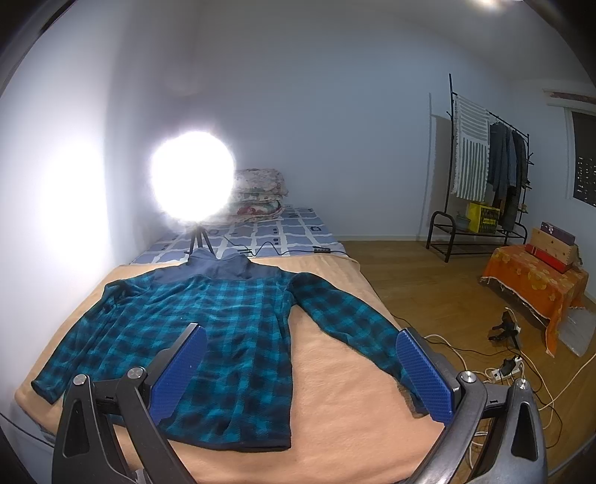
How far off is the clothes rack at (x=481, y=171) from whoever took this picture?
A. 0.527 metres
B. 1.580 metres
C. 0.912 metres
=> B.
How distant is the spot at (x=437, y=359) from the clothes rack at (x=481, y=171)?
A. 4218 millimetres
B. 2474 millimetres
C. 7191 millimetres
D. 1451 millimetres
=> B.
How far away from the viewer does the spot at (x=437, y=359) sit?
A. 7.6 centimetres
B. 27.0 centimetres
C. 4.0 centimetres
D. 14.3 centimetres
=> A.
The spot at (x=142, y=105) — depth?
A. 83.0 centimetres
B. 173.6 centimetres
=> A.
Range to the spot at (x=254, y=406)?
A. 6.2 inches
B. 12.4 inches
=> B.
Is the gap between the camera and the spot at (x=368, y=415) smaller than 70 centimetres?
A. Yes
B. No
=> A.
